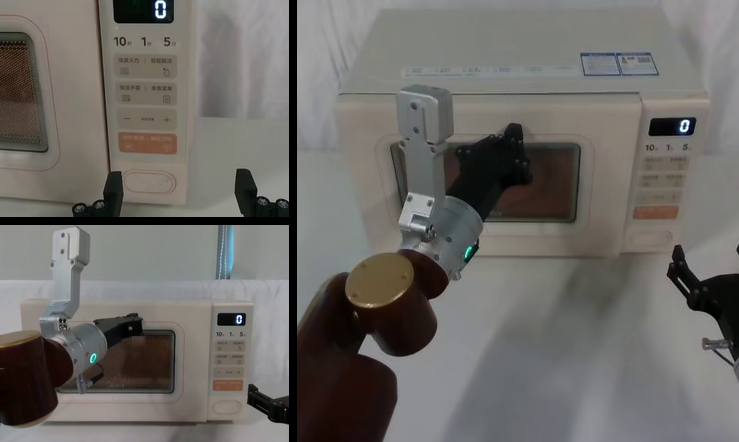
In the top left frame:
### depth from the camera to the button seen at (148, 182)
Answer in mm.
303 mm

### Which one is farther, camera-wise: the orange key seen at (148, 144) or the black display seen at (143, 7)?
The orange key

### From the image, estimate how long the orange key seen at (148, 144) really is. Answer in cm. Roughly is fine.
6 cm

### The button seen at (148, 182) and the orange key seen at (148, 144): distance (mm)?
47 mm

